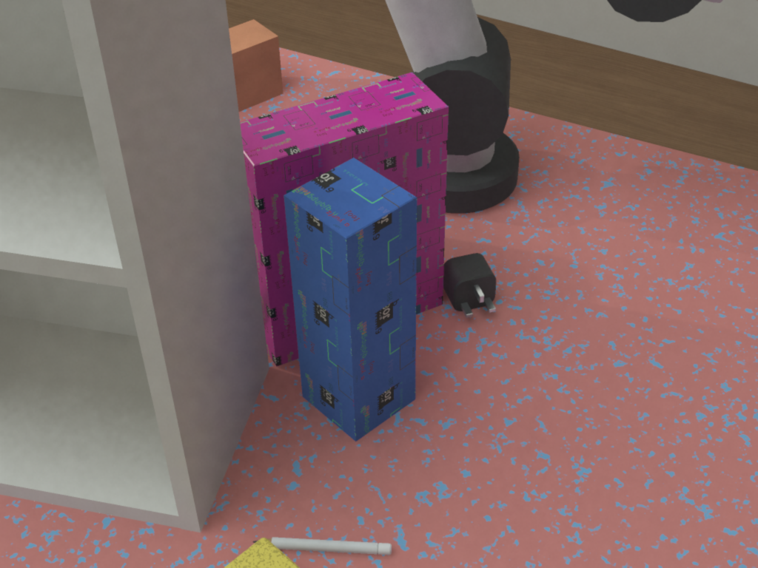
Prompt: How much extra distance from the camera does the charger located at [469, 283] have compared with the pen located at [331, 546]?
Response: It's 0.175 m farther away.

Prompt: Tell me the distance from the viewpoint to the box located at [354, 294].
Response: Around 0.801 m.

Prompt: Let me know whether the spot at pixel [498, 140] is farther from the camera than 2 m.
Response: No

